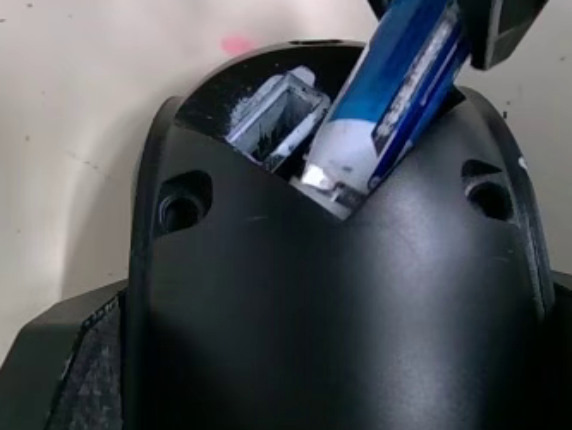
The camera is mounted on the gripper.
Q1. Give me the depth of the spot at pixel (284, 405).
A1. 0.08 m

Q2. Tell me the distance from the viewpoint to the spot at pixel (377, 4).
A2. 0.10 m

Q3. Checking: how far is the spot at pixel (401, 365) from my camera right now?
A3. 0.08 m

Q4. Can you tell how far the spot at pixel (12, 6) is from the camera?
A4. 0.13 m

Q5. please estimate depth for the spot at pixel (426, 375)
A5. 0.08 m

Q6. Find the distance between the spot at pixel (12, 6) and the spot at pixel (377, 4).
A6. 0.07 m

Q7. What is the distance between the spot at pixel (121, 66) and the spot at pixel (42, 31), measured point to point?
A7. 0.02 m

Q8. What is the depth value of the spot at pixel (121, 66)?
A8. 0.12 m

